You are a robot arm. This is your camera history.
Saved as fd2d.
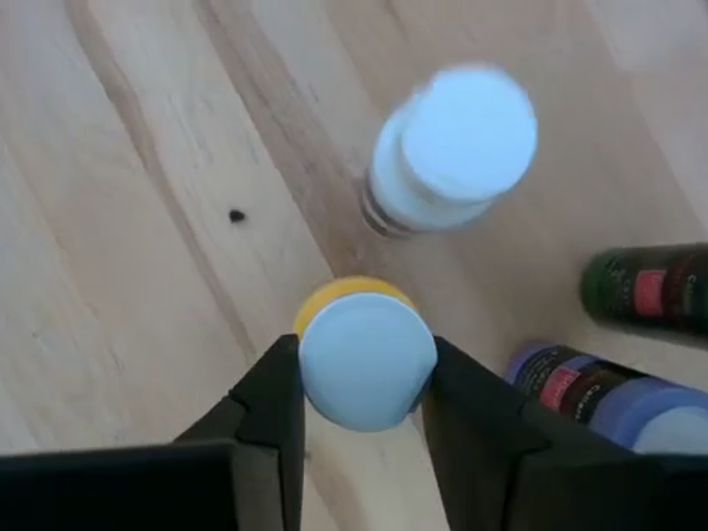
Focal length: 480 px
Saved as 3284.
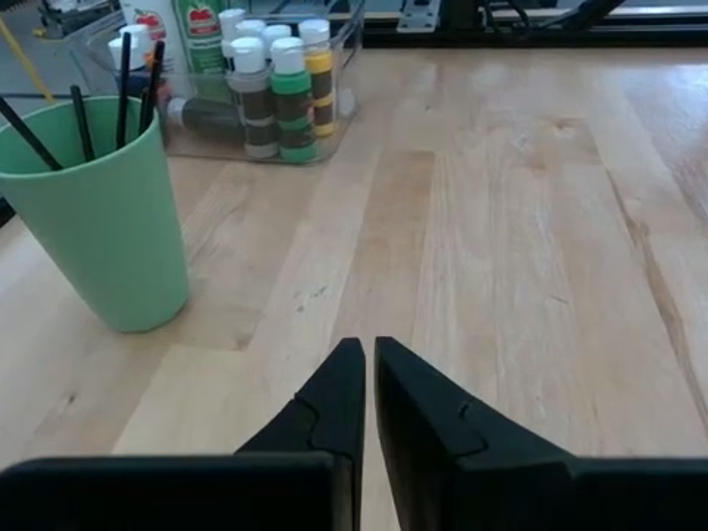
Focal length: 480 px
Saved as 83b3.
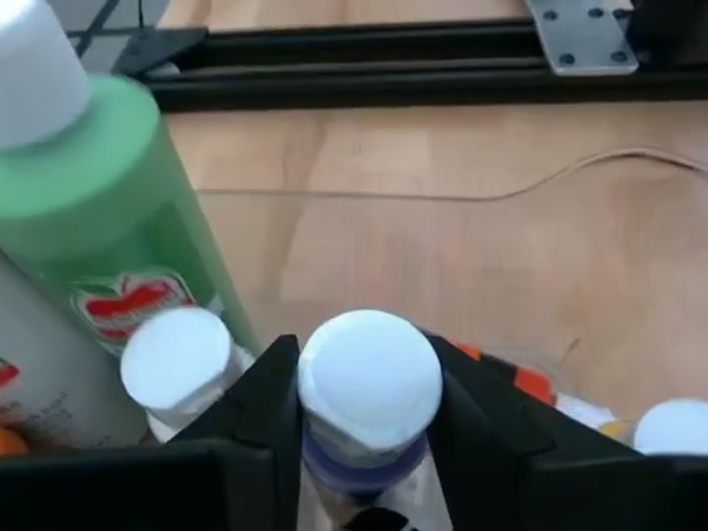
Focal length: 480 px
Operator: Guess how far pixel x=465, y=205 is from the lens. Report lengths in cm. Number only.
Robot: 25.8
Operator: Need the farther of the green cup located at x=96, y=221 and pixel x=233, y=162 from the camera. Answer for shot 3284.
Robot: pixel x=233, y=162
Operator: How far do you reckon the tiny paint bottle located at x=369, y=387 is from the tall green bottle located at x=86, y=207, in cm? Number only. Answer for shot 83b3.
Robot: 6.3
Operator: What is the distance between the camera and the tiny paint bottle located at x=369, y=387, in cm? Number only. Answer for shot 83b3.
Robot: 8.3
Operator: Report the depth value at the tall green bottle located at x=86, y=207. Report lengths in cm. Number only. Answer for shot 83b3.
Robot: 8.8
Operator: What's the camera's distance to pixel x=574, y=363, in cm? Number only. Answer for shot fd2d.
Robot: 16.0
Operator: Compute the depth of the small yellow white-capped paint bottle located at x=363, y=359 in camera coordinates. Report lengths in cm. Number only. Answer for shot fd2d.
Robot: 8.8
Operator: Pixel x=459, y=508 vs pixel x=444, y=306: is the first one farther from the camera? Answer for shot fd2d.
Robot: No.
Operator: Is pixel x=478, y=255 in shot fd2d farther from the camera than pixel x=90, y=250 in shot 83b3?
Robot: Yes.
